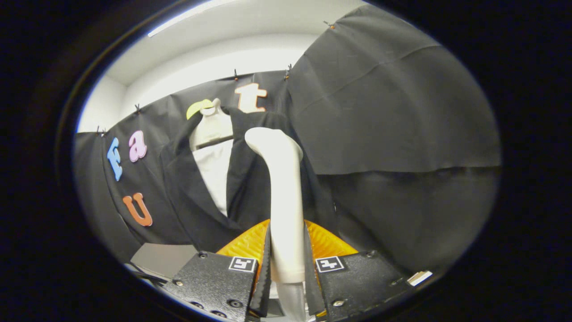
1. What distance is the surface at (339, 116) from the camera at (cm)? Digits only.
55
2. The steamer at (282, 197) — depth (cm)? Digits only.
13
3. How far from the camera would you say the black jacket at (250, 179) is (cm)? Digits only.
32
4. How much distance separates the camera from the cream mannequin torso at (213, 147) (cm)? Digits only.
32
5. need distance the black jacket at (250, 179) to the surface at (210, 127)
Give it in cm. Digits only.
20
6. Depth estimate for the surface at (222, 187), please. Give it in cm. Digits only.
31
